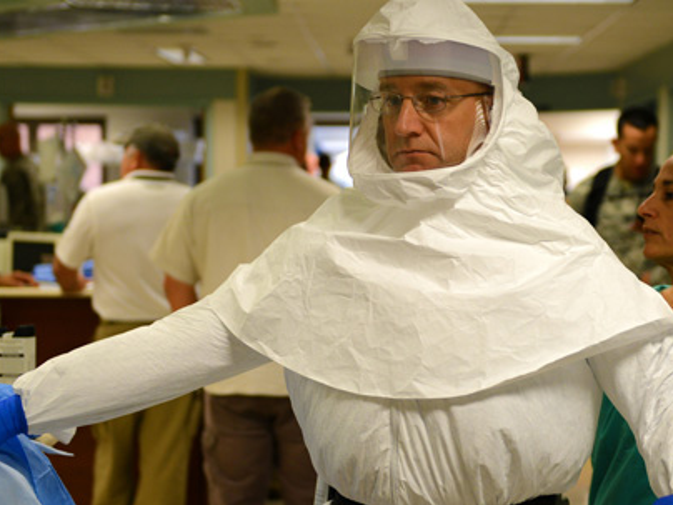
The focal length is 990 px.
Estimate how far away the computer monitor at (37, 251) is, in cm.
516.8
